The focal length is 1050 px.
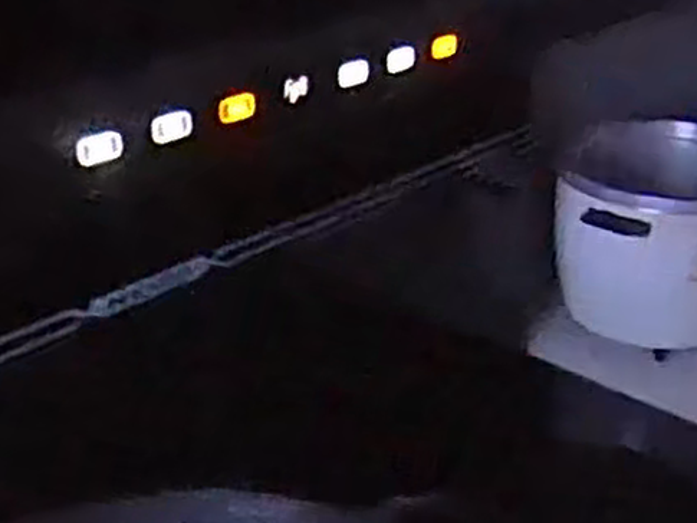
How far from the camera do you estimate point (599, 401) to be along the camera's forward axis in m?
1.142

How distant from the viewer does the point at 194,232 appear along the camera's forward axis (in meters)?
0.874

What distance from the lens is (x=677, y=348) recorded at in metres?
1.165

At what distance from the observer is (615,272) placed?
117.9cm

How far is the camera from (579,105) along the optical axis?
3.805ft

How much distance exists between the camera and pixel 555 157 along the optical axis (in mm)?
1196

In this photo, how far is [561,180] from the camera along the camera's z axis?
3.904 ft

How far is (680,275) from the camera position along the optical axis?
45.87 inches

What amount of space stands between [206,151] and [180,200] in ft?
0.140

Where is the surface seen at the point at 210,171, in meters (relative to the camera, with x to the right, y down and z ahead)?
(-0.103, -0.069, 0.866)

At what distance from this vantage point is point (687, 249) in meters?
1.160

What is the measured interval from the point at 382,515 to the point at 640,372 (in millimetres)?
561

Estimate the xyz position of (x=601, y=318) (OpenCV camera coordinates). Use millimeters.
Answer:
(291, 65, 1187)

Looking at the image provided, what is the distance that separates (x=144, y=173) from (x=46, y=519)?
0.257 metres

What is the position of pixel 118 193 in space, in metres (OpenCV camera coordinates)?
(-0.163, -0.049, 0.828)

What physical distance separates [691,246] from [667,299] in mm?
67
